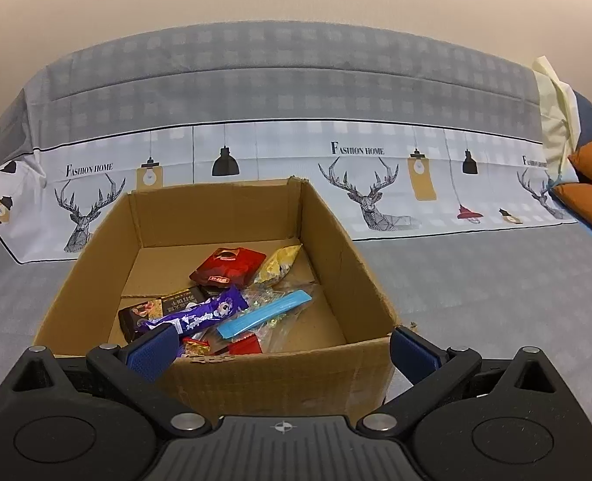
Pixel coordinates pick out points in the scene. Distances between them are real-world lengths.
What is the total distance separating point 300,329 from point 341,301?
56 millimetres

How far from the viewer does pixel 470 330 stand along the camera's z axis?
38.8cm

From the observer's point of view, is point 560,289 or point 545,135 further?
point 545,135

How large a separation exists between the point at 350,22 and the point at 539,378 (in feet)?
3.105

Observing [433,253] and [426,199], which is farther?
[426,199]

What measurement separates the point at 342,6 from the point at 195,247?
2.495 ft

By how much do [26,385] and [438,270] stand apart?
0.552 m

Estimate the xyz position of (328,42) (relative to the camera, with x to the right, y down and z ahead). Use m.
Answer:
(0.080, -0.466, 0.663)

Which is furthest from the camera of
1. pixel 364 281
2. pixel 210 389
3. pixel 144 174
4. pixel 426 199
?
pixel 426 199

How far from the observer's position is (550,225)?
27.17 inches

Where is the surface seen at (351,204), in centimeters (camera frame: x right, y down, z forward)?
(12.0, -7.7, 69.1)

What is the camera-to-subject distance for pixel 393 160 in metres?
0.728

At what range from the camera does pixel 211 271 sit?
0.427 meters

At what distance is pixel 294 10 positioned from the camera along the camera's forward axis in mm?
725

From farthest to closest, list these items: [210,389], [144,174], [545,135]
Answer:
1. [545,135]
2. [144,174]
3. [210,389]

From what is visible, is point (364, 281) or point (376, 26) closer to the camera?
point (364, 281)

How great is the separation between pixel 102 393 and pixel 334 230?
1.043ft

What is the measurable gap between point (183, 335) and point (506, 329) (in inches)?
16.67

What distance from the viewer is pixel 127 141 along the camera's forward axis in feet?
2.079

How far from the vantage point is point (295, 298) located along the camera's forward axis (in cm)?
36.6

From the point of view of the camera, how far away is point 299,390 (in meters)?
0.210

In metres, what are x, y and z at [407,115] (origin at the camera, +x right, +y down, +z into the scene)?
(0.275, -0.308, 0.729)

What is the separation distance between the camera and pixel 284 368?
0.197 meters
